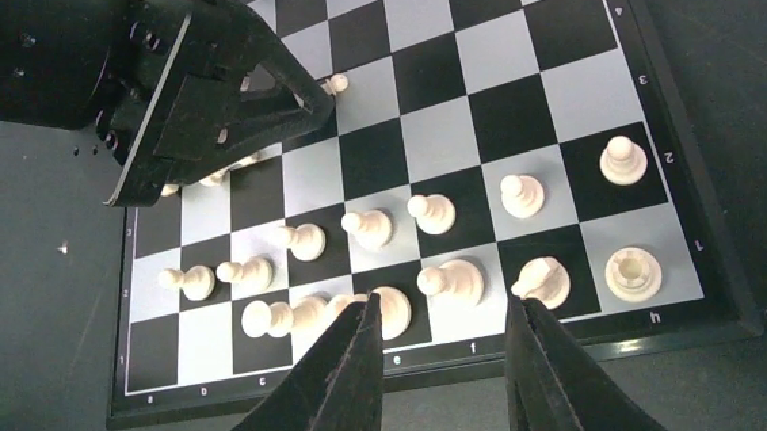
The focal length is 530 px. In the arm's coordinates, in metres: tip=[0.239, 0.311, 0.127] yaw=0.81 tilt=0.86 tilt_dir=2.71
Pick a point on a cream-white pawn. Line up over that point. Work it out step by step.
Cream-white pawn: pixel (544, 278)
Spot straight below the gripper: (546, 333)
Offset right in the picture ≈ 0.003 m
Offset up in the picture ≈ 0.018 m
Picture right, in the arm's axes = (cos(yaw), sin(yaw)) = (cos(0.81), sin(0.81)) = (0.689, 0.724)
Picture up, in the arm's axes = (-sin(yaw), cos(yaw)) = (-0.724, 0.689)
Move = offset right · picture right + offset up · picture up = 0.003 · (0.689, 0.724) + 0.018 · (-0.724, 0.689) = (-0.011, 0.015) m
New position = tip + move = (0.239, 0.311) + (-0.011, 0.015) = (0.228, 0.326) m
Length of the move = √((-0.011)² + 0.015²) = 0.019 m
Lined up before moving (within 0.02 m)? 0.019 < 0.02, so yes
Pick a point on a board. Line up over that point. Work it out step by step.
Board: pixel (485, 27)
Spot straight below the gripper: (546, 333)
Offset right in the picture ≈ -0.016 m
Offset up in the picture ≈ 0.126 m
Picture right, in the arm's axes = (cos(yaw), sin(yaw)) = (cos(0.81), sin(0.81)) = (0.689, 0.724)
Picture up, in the arm's axes = (-sin(yaw), cos(yaw)) = (-0.724, 0.689)
Move = offset right · picture right + offset up · picture up = -0.016 · (0.689, 0.724) + 0.126 · (-0.724, 0.689) = (-0.102, 0.075) m
New position = tip + move = (0.239, 0.311) + (-0.102, 0.075) = (0.137, 0.386) m
Length of the move = √((-0.102)² + 0.075²) = 0.127 m
Lined up before moving (within 0.02 m)? 0.127 ≥ 0.02, so no
